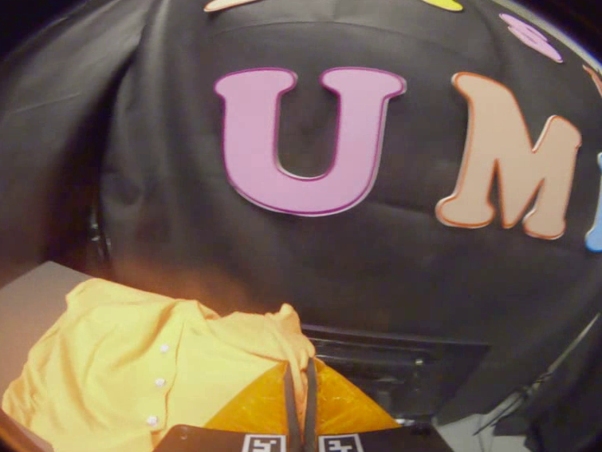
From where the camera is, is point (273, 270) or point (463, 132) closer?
point (463, 132)

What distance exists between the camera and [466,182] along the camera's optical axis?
0.351 meters

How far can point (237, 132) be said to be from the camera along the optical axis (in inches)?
15.43

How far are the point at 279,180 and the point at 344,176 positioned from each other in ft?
0.333

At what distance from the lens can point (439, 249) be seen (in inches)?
15.52

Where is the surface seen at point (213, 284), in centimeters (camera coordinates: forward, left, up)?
(49.7, 17.9, -13.2)

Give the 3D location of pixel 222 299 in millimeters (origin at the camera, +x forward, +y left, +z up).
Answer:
(503, 165, -169)

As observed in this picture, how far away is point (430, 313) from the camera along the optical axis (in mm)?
428

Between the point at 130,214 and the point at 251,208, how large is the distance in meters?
0.283

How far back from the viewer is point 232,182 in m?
0.422

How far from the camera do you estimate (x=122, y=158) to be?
433 mm

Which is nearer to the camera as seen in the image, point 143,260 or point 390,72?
point 390,72

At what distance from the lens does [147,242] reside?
19.32 inches

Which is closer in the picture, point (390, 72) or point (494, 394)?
point (390, 72)

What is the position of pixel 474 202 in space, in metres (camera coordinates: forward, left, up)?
(0.357, -0.279, 0.054)

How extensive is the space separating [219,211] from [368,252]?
0.877 feet

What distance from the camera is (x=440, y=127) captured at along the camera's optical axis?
0.339m

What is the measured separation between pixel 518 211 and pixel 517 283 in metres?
0.174

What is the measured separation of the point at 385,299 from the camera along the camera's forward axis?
17.22 inches

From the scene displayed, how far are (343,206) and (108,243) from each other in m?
0.547

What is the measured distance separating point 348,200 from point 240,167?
18.3 cm
